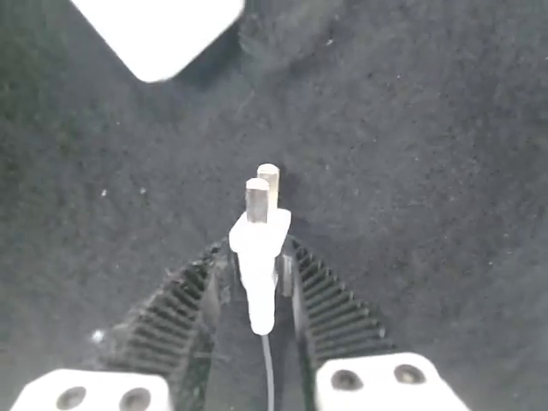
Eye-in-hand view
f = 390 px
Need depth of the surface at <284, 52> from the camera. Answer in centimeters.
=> Close to 10.9 centimeters.
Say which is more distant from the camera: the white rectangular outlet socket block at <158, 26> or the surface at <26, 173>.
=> the surface at <26, 173>
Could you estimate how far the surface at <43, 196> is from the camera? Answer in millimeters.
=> It's 116 millimeters away.
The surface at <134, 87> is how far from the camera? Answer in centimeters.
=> Somewhere near 10.9 centimeters.
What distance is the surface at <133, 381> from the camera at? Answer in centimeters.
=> That's 7.2 centimeters.
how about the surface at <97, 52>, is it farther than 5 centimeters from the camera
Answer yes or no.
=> yes
